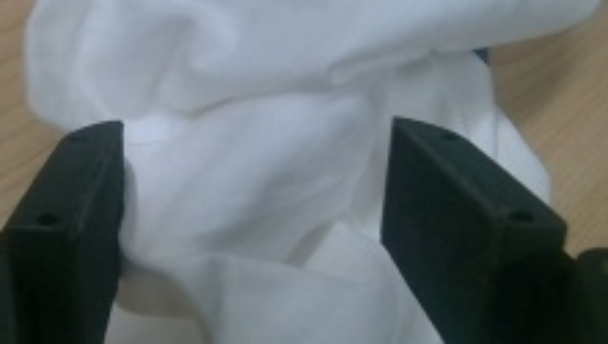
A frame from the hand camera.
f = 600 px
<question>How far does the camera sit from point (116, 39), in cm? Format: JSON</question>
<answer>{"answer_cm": 15.4}</answer>
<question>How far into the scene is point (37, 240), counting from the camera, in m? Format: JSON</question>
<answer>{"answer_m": 0.068}</answer>
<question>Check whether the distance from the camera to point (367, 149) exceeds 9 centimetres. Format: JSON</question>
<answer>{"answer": true}</answer>
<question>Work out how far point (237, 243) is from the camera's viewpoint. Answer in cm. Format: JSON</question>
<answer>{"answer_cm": 11.3}</answer>
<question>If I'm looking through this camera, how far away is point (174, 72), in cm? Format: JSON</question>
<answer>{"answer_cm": 15.0}</answer>
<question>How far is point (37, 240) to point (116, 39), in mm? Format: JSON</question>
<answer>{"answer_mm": 99}</answer>
